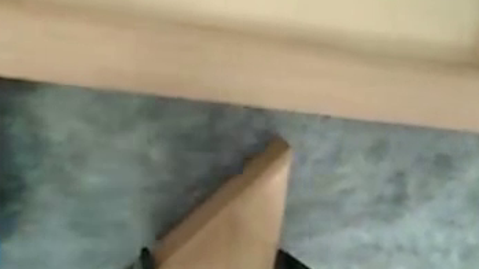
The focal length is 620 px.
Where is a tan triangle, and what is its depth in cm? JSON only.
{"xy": [217, 258], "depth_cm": 11.1}
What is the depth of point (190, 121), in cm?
10.4
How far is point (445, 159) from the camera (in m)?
0.120
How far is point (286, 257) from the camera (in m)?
0.115
